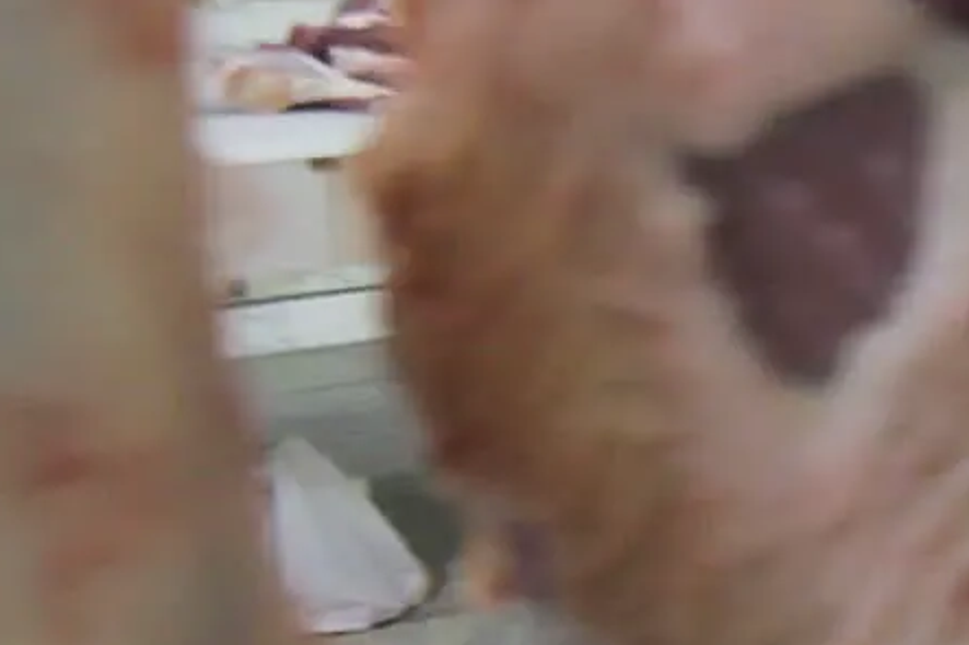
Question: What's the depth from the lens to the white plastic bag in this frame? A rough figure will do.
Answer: 4.7 m

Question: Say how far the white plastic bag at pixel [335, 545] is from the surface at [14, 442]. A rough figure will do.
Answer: 2.9 m

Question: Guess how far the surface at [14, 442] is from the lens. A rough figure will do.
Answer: 1.8 m

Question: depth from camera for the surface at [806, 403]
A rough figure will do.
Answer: 2.0 m

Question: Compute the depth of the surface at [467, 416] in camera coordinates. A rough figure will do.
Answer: 2.0 m

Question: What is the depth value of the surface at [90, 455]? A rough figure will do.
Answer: 1.8 m

